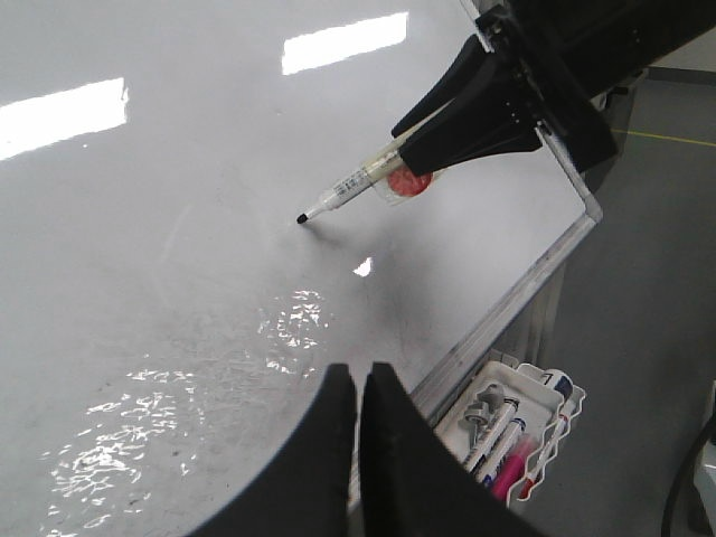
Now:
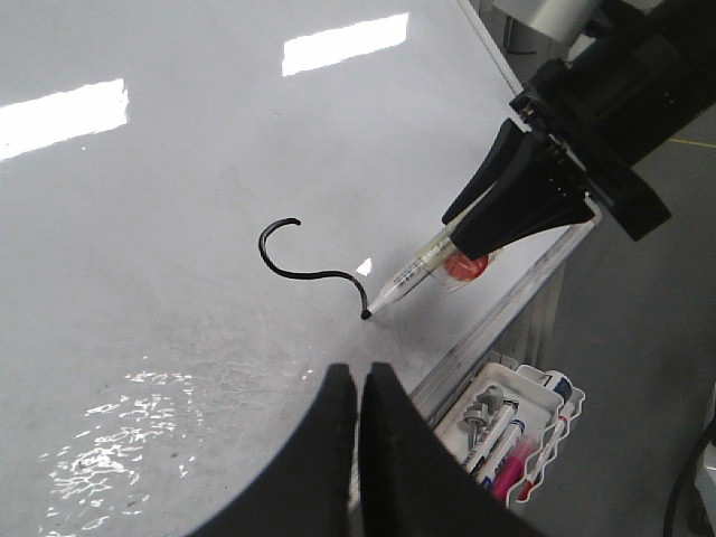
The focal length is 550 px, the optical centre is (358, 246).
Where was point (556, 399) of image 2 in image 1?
[557, 398]
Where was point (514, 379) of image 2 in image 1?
[514, 378]
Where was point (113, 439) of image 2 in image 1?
[115, 437]
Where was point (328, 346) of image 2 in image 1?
[329, 344]
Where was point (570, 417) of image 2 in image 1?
[570, 416]
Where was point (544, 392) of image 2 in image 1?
[544, 390]
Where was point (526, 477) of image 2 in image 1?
[527, 475]
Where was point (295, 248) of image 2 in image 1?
[297, 247]
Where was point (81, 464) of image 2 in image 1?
[82, 463]
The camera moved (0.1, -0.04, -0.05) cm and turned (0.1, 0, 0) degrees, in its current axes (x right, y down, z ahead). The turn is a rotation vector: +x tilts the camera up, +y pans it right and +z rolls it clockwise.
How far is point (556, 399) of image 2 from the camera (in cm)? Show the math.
Match in image 1: (557, 398)
Lens distortion: small
Without the rotation = (557, 398) rotated by (-0.1, 0, 0) degrees = (557, 399)
Shift in x = 557 - 556 = 1 px, too small to triangulate
Depth by eye: about 58.1 cm
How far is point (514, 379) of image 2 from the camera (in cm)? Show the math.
Match in image 1: (514, 378)
Lens distortion: small
Without the rotation = (514, 378) rotated by (-0.1, 0, 0) degrees = (514, 379)
Shift in x = 514 - 514 = 0 px, too small to triangulate
Depth by eye: about 60.4 cm
